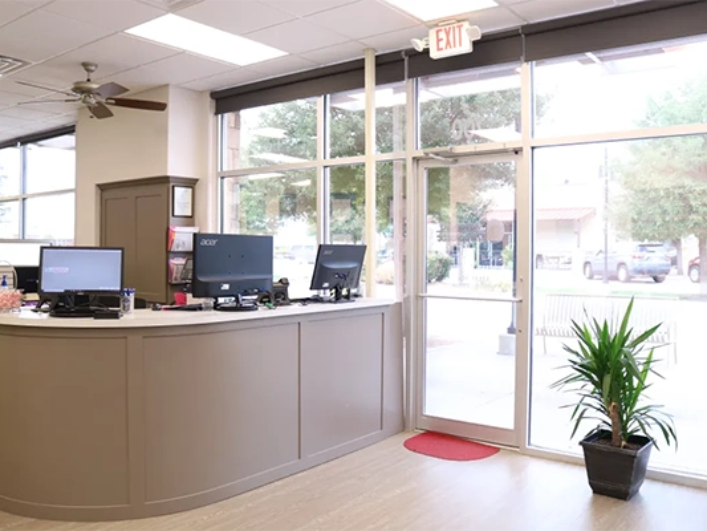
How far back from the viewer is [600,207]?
4.69m

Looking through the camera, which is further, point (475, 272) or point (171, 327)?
point (475, 272)

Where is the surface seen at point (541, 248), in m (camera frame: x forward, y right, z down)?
(4.91, 1.41, -0.12)

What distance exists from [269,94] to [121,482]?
4.07m

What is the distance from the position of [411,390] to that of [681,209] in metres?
2.46

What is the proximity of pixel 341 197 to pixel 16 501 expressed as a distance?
3529 millimetres

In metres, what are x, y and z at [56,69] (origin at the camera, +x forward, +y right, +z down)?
(6.11, -2.78, -1.83)

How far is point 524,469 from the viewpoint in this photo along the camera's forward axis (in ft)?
14.8

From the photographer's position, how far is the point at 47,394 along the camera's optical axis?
3.58 m

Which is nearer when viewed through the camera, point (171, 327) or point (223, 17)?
point (171, 327)

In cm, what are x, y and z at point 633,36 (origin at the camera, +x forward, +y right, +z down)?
(442, 189, -154)

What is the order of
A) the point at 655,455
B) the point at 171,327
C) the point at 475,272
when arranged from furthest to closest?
the point at 475,272, the point at 655,455, the point at 171,327

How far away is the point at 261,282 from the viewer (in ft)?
14.5

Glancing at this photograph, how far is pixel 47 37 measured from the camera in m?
5.21

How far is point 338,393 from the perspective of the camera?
15.7 ft

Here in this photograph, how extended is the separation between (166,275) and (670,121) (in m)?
4.74

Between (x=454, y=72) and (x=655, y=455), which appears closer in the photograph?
(x=655, y=455)

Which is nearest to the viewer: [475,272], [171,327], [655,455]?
[171,327]

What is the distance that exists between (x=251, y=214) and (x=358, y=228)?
1.42m

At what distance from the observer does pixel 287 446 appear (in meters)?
4.33

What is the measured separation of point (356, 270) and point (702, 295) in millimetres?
2456

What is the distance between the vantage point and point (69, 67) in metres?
6.02

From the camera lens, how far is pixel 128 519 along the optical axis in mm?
3596
